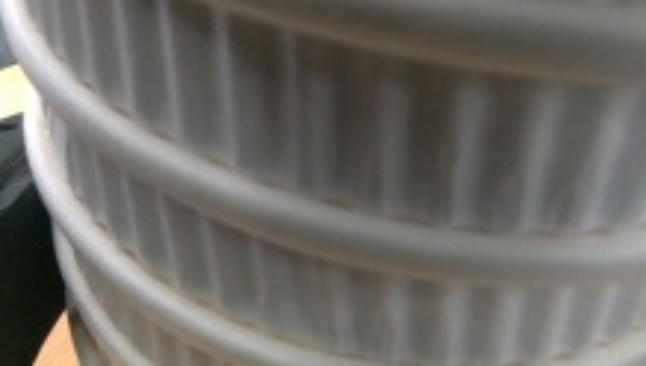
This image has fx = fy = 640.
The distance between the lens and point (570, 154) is 3.8 cm.
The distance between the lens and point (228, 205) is 4.3 cm.
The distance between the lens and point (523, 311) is 4.6 cm.
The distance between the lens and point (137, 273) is 5.3 cm.
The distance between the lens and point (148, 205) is 4.8 cm.
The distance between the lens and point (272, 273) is 4.7 cm.
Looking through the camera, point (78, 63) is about 4.4 cm away.
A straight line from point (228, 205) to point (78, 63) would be 1.5 cm long.
